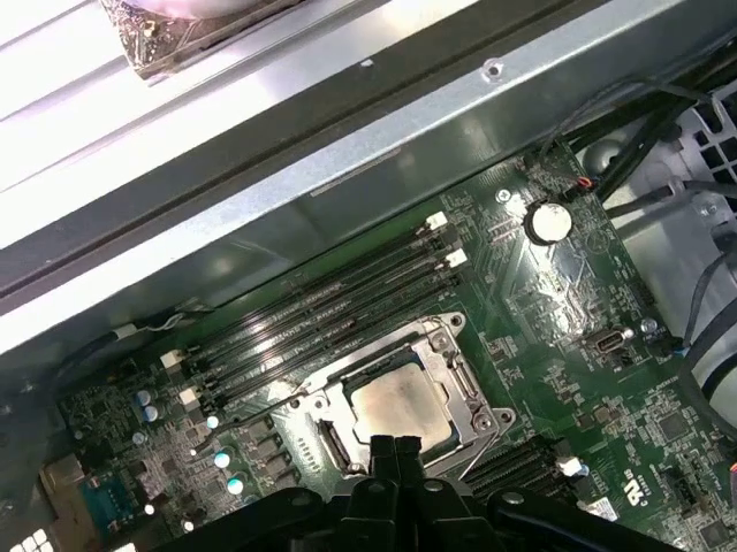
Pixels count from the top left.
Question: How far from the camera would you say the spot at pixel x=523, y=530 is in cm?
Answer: I'd estimate 10.0 centimetres.

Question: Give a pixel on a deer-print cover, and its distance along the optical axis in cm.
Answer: I can't find the deer-print cover in this picture.

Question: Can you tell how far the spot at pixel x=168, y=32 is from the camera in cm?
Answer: It's 26.1 centimetres away.

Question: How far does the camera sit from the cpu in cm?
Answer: Estimated at 22.8 centimetres.

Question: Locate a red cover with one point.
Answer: No red cover in view, so I can't say.

